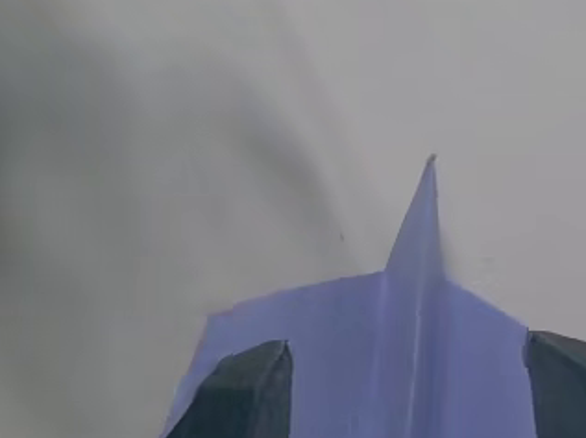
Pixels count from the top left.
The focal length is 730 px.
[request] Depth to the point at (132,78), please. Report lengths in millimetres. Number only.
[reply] 236
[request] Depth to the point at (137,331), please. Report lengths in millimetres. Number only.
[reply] 177
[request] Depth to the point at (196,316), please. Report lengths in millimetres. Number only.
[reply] 179
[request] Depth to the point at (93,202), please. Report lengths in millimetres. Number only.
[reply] 206
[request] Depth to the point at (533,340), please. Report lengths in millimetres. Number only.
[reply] 95
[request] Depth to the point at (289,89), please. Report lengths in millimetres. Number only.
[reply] 236
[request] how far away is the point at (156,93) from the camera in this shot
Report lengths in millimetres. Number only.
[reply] 232
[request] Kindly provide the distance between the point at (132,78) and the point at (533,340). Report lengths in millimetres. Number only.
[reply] 174
